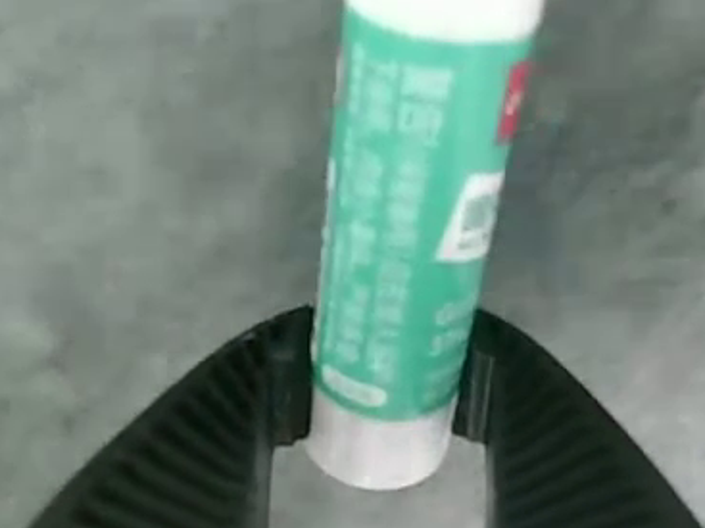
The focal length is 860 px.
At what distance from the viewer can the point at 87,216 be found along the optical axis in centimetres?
12.8

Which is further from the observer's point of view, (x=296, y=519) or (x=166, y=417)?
(x=296, y=519)

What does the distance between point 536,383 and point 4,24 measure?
0.266 ft

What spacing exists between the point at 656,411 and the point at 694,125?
0.05 metres

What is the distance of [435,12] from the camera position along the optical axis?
80mm

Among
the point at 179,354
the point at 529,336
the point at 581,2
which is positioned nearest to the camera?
the point at 581,2

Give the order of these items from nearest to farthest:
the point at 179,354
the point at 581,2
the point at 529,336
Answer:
the point at 581,2 < the point at 529,336 < the point at 179,354

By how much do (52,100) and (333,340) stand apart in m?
0.05

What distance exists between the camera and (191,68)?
11.2 centimetres

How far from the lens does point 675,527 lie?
89 millimetres

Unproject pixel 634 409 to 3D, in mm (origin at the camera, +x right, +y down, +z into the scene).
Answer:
(44, 23, 133)

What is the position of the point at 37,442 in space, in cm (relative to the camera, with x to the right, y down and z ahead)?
(-5.3, 3.0, 15.7)

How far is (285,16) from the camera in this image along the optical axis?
0.10 metres

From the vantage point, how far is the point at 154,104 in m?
0.12

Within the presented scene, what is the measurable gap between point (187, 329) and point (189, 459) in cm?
3.9

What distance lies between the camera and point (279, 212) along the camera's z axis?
0.12 meters

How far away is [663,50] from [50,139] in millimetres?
81

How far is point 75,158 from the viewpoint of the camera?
0.401 feet

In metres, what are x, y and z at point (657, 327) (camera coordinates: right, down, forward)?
(0.044, 0.009, 0.123)

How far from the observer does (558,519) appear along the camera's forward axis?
9.4 centimetres

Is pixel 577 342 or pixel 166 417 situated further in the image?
pixel 577 342

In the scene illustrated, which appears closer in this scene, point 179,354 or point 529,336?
point 529,336

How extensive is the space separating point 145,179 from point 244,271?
1.9 cm
